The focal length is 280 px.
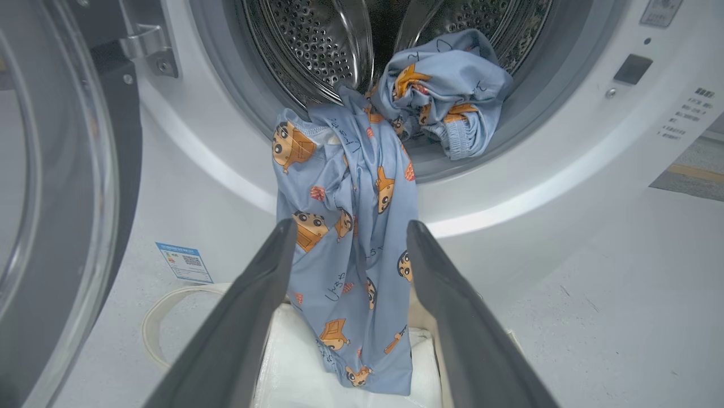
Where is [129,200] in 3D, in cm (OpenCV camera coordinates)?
(-20.2, 0.3, 23.9)

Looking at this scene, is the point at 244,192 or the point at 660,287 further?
the point at 660,287

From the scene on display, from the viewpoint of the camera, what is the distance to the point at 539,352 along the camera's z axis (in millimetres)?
522

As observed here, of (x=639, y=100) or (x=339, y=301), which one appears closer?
(x=639, y=100)

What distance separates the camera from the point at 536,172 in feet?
0.985

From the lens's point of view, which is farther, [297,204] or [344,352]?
[344,352]

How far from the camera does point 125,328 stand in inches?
18.62

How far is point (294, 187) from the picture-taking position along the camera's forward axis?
0.289 meters

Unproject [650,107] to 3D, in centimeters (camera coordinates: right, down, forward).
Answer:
(25.5, -7.8, 22.9)

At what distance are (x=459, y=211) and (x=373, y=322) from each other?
0.179m

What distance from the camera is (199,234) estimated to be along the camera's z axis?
1.327 feet

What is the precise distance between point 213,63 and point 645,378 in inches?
34.46

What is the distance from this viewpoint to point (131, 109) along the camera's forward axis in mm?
225

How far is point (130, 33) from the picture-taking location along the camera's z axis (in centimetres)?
20.5

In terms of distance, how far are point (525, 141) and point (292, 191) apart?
0.804 feet

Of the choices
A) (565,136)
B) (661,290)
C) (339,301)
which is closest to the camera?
(565,136)

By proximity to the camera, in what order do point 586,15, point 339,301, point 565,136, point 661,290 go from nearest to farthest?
point 586,15, point 565,136, point 339,301, point 661,290

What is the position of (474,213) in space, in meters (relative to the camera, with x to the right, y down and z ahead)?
(0.144, 0.020, 0.346)

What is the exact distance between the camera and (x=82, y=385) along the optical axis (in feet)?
1.324

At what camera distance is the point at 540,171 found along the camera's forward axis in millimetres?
299

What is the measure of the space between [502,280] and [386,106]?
0.327 meters

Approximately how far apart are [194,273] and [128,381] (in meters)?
0.182

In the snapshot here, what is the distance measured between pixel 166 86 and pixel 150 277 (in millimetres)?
447
